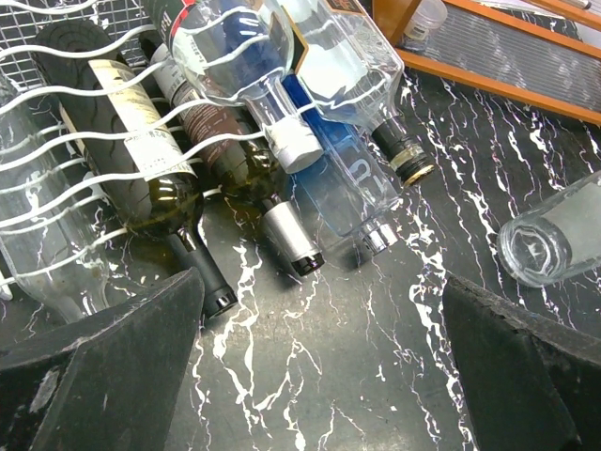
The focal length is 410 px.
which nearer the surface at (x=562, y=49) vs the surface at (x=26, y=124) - The surface at (x=26, y=124)
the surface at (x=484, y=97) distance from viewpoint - 61.1 cm
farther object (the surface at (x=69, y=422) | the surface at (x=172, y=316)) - The surface at (x=172, y=316)
